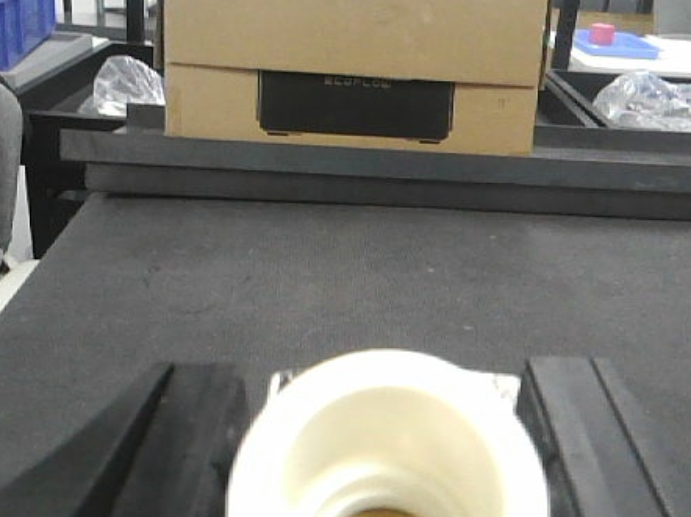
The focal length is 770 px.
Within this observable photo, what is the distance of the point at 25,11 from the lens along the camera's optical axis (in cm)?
145.2

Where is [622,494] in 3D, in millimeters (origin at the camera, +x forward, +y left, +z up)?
(81, -28, -24)

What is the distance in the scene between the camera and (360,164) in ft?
3.036

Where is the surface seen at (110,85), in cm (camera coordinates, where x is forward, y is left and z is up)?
(132.9, 40.6, 30.0)

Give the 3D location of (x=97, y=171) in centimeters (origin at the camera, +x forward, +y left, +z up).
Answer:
(91.7, 29.2, 10.4)

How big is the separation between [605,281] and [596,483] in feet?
2.576

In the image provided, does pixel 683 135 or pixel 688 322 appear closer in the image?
pixel 688 322

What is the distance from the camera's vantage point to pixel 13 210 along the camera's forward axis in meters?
1.102

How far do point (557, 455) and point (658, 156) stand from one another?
1126 mm

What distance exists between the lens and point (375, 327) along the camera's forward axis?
0.717 meters

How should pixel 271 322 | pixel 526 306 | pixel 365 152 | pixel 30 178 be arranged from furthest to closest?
pixel 30 178 → pixel 365 152 → pixel 526 306 → pixel 271 322

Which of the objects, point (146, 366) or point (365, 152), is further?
point (365, 152)

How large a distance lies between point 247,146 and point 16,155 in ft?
1.239

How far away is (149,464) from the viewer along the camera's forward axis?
3.50 inches

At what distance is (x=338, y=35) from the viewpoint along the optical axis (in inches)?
34.81

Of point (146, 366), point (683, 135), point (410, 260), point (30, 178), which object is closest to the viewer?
point (146, 366)

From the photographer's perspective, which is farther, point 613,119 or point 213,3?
point 613,119

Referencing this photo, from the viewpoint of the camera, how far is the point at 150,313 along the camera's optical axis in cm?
71.9

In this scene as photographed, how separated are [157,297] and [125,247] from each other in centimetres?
11.3

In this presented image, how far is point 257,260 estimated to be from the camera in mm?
821

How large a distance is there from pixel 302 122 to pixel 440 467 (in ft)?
2.797

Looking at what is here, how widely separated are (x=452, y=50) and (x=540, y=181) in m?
0.197

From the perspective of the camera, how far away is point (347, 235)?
88.8 cm
